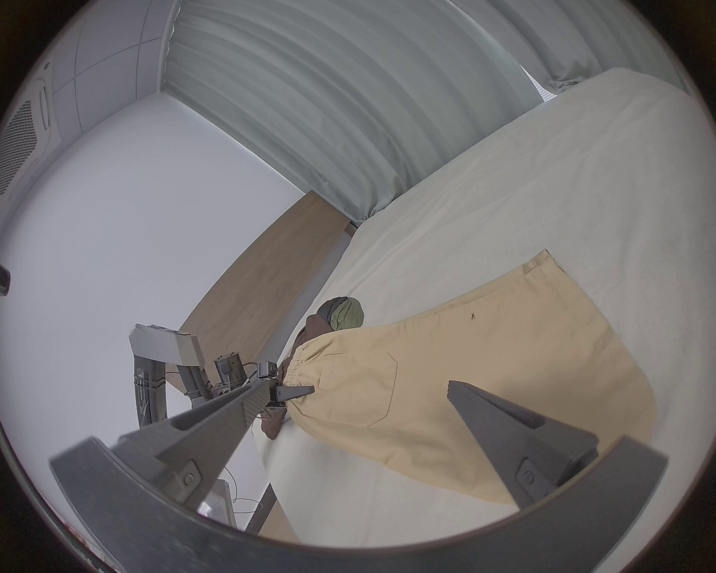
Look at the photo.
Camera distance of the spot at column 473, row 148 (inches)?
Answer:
Somewhere near 29 inches.
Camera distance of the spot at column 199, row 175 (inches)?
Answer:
Somewhere near 38 inches.
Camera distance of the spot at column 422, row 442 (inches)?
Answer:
Somewhere near 7 inches.
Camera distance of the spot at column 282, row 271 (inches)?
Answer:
Somewhere near 43 inches.
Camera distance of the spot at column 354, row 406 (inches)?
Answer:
Somewhere near 11 inches.
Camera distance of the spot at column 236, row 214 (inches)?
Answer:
Somewhere near 42 inches.
